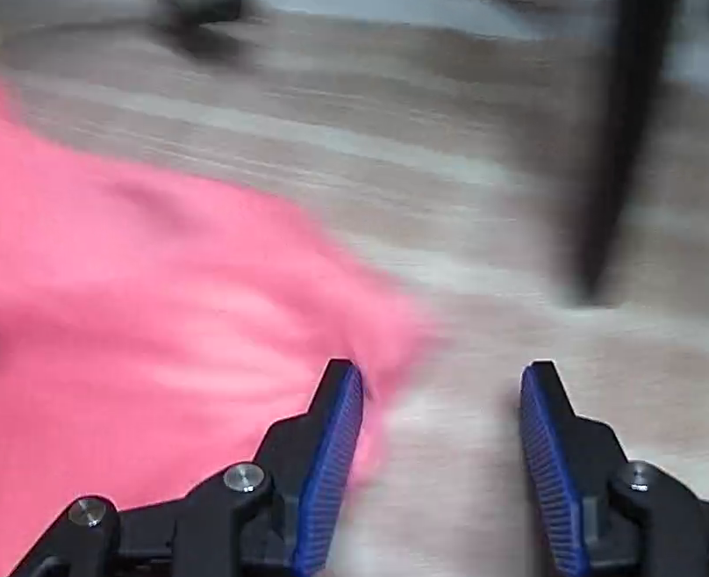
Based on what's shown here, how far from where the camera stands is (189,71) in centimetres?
23.9

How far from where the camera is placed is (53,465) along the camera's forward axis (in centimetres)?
14.0

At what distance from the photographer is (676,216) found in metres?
0.145

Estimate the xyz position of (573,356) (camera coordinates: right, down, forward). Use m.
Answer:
(0.057, 0.019, 0.133)

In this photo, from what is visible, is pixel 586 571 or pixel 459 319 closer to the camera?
pixel 586 571

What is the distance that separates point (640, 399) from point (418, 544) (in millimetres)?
66

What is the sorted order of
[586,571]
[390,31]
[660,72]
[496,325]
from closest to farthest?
[586,571] < [660,72] < [496,325] < [390,31]

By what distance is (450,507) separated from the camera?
0.120m

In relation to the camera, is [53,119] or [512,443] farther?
[53,119]

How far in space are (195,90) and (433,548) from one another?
0.207m

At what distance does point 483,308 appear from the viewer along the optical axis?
0.146m

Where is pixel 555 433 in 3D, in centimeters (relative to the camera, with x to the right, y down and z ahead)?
(3.6, 2.7, 9.2)

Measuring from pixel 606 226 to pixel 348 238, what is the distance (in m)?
0.078

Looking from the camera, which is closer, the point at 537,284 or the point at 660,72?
the point at 660,72

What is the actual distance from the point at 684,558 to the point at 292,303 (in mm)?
112

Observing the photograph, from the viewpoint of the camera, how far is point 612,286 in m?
0.139

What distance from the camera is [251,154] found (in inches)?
7.79

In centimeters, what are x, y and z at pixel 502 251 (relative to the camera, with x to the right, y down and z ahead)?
(4.3, -1.1, 15.3)

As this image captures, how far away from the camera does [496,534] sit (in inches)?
4.51

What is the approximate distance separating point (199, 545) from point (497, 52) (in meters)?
0.203

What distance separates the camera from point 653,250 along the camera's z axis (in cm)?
14.2

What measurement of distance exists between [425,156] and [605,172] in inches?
2.87

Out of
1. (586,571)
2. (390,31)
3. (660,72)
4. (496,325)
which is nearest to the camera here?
(586,571)
